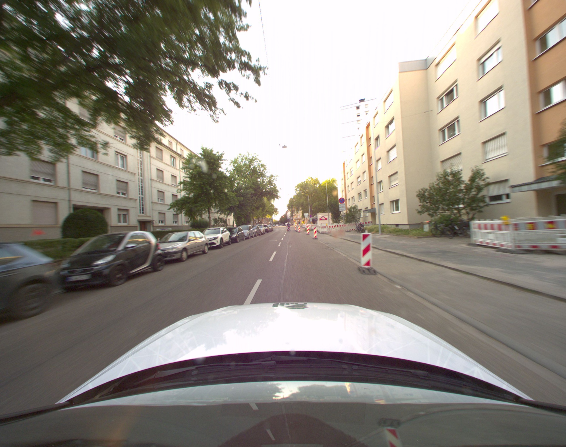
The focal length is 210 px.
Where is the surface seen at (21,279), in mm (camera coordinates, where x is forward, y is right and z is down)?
(3790, -4757, 1012)

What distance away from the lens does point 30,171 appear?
14.8 m

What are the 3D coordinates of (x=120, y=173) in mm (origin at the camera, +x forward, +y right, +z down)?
(22597, -17803, -5107)

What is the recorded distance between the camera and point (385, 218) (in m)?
25.2

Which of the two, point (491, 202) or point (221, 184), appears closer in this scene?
point (491, 202)

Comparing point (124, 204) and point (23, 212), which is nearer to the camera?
point (23, 212)

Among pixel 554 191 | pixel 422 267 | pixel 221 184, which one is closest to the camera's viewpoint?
pixel 422 267

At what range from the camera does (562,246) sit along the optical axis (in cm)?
642

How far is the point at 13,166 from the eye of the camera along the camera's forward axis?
13.8 metres

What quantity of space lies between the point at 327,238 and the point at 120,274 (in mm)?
16352

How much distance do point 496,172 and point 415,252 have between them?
9908 millimetres

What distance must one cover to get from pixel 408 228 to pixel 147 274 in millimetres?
19176

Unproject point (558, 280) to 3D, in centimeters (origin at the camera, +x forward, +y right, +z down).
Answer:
(432, 554, 118)

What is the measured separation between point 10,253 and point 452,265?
10062 mm

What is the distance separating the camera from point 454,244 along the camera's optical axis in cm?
998

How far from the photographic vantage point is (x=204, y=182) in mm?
21793

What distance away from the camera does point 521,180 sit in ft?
38.5

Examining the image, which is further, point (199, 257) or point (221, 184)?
point (221, 184)

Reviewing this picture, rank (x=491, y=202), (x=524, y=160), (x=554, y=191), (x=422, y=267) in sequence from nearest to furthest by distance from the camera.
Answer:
(x=422, y=267) → (x=554, y=191) → (x=524, y=160) → (x=491, y=202)

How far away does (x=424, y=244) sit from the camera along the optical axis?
436 inches

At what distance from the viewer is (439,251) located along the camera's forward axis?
852 cm

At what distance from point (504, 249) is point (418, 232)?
8.32 m

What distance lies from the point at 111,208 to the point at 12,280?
2179cm
